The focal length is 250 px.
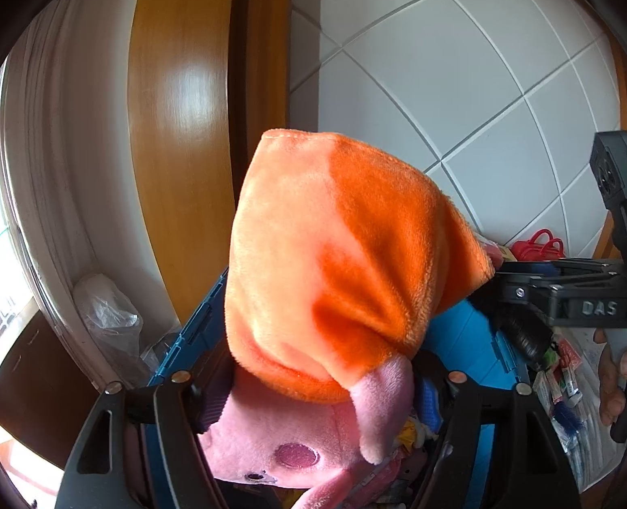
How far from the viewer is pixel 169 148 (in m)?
0.490

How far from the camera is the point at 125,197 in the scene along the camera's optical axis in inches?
28.91

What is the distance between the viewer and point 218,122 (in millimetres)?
462

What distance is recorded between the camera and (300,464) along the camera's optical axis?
0.249ft

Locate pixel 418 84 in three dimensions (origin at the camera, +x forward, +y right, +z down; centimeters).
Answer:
(51.1, 28.0, -46.0)

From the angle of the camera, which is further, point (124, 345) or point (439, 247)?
point (124, 345)

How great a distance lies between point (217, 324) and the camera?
0.976 ft

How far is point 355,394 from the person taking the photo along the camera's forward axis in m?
0.070

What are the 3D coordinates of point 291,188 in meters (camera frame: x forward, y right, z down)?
(0.086, -0.008, -0.023)

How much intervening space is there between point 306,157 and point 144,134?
628 millimetres

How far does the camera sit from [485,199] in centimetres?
65.2

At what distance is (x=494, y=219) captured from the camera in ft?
2.234

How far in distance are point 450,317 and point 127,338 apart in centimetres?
111.0

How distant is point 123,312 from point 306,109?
951mm

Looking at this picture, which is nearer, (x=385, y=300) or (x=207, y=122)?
(x=385, y=300)

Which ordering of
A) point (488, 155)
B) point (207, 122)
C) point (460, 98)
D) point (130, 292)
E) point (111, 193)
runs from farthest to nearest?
point (130, 292), point (111, 193), point (488, 155), point (460, 98), point (207, 122)

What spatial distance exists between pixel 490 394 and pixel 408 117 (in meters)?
0.684

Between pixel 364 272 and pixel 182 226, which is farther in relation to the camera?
pixel 182 226

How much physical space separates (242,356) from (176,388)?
2.8 cm

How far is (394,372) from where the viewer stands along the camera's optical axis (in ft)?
0.234

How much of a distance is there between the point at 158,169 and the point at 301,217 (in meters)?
0.618

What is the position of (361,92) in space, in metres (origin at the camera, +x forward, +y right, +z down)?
(0.541, 0.124, -0.425)

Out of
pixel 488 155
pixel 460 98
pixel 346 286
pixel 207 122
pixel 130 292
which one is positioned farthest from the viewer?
pixel 130 292
